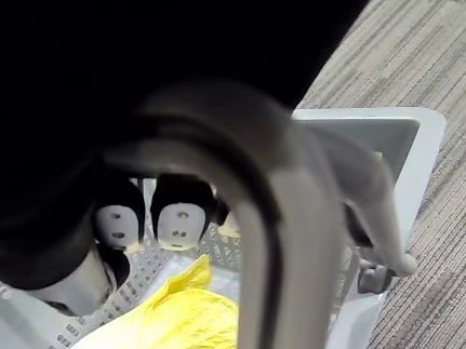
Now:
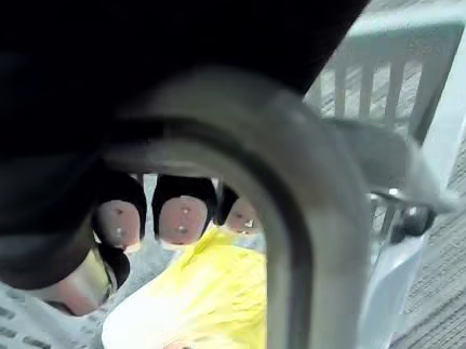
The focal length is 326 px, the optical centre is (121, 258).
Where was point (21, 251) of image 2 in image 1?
on the gripper
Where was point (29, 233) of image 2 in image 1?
on the gripper
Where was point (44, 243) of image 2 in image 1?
on the gripper
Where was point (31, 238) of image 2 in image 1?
on the gripper
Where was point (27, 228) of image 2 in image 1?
on the gripper
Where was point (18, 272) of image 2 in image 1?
on the gripper
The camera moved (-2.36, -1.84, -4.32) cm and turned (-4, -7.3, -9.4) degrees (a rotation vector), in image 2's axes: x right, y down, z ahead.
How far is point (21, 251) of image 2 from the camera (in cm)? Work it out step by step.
In image 1: it moves with the camera, so can't triangulate
Depth ≈ 6.9 cm
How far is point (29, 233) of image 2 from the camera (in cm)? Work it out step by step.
In image 1: it moves with the camera, so can't triangulate
Depth ≈ 6.7 cm
